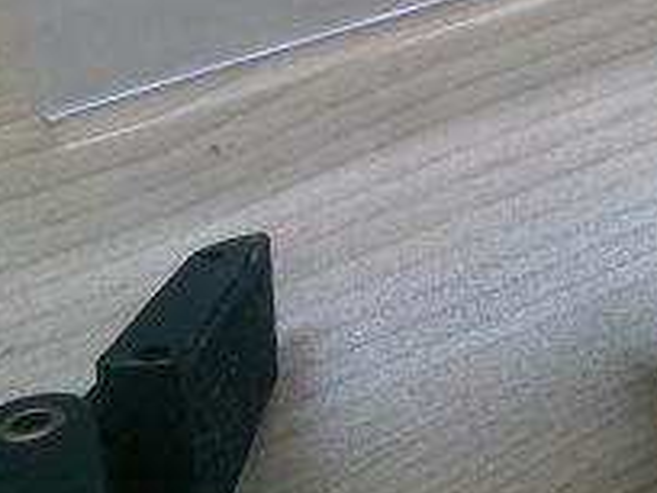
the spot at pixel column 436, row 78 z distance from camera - 13.5cm.
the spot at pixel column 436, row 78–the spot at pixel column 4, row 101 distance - 8.4cm.
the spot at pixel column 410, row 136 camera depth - 12.9cm.
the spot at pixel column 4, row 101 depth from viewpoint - 14.2cm.
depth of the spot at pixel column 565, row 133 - 12.6cm.
